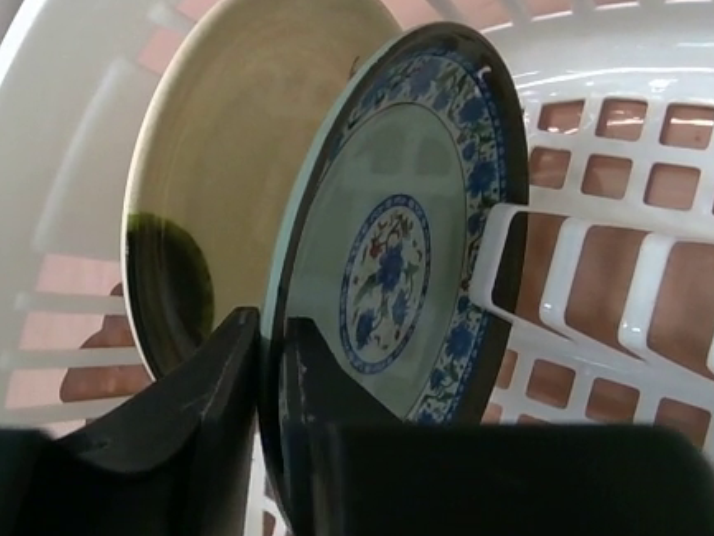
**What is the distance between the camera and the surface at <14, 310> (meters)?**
about 0.213 meters

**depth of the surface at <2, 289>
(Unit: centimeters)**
about 20.8 centimeters

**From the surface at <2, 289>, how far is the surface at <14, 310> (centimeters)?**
about 1.0 centimeters

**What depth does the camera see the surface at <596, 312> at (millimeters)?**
about 207 millimeters

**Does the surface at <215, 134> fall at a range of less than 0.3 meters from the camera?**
yes

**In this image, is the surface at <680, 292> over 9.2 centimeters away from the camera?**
yes

